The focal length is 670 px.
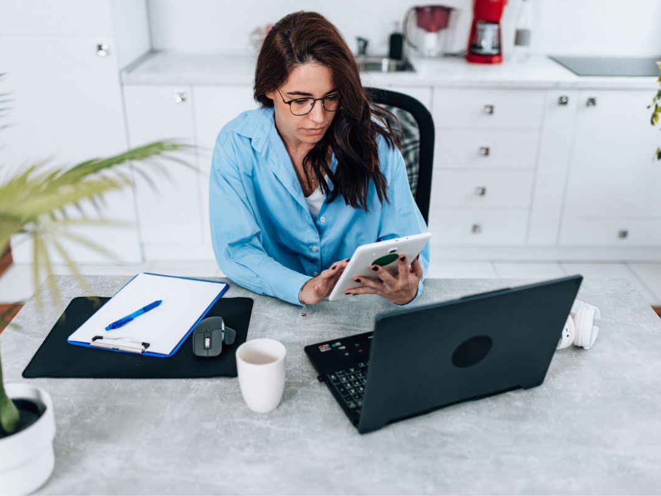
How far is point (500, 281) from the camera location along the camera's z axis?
1.51 m

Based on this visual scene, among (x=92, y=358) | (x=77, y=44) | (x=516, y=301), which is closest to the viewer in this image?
(x=516, y=301)

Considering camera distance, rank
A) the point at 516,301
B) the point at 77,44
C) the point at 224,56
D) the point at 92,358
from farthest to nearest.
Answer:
1. the point at 224,56
2. the point at 77,44
3. the point at 92,358
4. the point at 516,301

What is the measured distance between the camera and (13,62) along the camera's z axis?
2.83 metres

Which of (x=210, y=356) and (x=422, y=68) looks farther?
(x=422, y=68)

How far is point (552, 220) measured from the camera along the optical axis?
3200 millimetres

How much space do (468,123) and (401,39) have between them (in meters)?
0.64

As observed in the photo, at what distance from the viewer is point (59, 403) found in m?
1.11

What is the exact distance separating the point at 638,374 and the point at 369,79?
6.05 feet

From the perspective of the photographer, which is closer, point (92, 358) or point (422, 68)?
point (92, 358)

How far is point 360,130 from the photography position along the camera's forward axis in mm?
1610

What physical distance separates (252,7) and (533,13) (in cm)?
141

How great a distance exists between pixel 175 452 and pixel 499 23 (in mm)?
2788

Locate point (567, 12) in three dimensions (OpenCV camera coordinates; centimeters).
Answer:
(120, -119, 337)

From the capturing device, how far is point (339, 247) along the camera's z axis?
1.73 metres

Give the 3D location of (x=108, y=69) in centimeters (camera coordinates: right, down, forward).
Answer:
(-94, -76, 286)

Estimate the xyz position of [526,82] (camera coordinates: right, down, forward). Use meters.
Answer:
(0.84, -0.71, 2.88)

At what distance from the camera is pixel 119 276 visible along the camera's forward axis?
1524mm

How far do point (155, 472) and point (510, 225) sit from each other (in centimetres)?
254

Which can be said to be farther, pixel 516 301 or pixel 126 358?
pixel 126 358

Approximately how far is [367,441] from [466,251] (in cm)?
240

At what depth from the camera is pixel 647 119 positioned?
9.75 ft

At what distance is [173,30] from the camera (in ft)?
11.1
